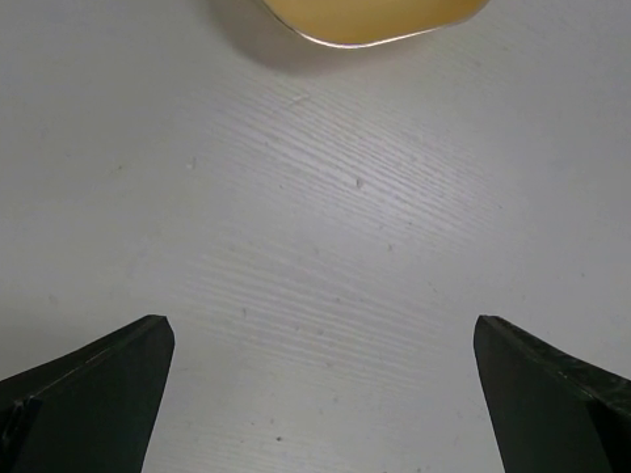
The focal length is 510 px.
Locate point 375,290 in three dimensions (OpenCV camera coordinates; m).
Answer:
(0.034, 0.030, 0.287)

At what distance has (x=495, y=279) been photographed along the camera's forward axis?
0.31 metres

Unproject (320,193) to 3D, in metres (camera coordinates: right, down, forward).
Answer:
(0.003, -0.023, 0.276)

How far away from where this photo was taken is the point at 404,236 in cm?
29.2

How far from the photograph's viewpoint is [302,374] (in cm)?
27.5

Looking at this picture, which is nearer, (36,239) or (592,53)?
(36,239)

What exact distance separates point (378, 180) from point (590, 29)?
17.9 cm

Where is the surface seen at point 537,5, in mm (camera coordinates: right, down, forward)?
(135, -141, 314)

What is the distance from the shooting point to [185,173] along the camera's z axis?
0.26 metres

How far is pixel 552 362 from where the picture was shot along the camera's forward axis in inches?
3.93

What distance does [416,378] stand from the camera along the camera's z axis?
11.68 inches

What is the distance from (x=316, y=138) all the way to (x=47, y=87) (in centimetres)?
12.6

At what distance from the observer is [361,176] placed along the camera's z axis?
283 mm

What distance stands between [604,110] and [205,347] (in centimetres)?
29.1

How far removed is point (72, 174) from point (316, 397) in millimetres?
166

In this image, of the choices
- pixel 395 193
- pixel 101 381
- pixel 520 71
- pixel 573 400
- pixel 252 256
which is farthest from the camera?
pixel 520 71

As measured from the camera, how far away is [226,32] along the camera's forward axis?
0.26m

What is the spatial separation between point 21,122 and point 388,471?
0.26m

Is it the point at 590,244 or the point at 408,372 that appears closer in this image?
the point at 408,372

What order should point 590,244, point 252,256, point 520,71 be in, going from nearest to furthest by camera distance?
point 252,256
point 520,71
point 590,244

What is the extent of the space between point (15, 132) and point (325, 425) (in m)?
0.21

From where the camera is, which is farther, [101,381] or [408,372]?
[408,372]

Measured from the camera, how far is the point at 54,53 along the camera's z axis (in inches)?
9.36
